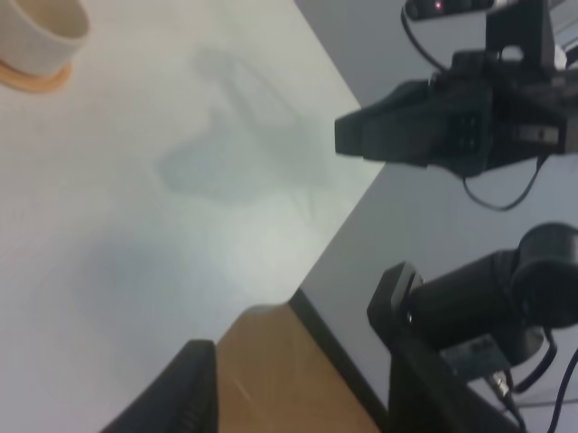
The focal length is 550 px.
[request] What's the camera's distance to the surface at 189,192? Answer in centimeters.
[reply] Approximately 41.0 centimeters.
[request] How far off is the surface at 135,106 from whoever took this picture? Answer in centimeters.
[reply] Maybe 40.3 centimeters.
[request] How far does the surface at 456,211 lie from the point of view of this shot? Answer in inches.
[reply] It's about 37.3 inches away.
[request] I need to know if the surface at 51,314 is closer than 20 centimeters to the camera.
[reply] No.
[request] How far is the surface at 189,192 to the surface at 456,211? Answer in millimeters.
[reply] The distance is about 648 millimeters.
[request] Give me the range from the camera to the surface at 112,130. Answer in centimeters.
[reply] About 37.6 centimeters.
